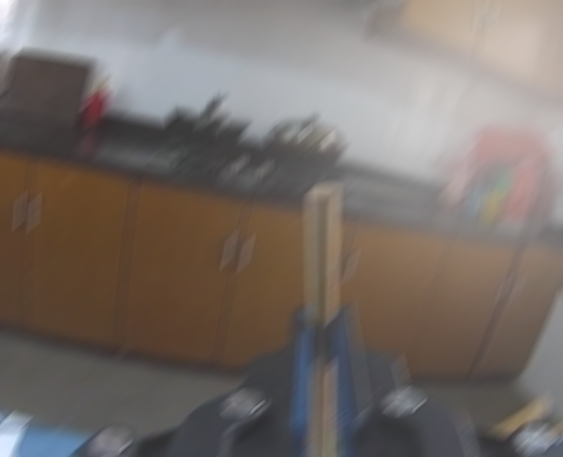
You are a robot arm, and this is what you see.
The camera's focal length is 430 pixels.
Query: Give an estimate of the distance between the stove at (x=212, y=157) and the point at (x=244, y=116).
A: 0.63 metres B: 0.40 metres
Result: B
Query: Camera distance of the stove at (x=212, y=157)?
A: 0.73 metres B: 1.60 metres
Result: B
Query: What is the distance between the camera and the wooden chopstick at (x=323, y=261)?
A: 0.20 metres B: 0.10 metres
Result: B
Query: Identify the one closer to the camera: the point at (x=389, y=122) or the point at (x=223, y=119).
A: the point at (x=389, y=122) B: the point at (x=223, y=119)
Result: B
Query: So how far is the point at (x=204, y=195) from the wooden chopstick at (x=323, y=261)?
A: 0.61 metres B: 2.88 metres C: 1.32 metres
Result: C
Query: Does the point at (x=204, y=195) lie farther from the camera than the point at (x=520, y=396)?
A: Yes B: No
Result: B
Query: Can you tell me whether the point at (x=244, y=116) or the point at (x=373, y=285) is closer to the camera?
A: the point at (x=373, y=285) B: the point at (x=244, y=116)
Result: A
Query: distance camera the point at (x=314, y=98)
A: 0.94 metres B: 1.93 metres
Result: B
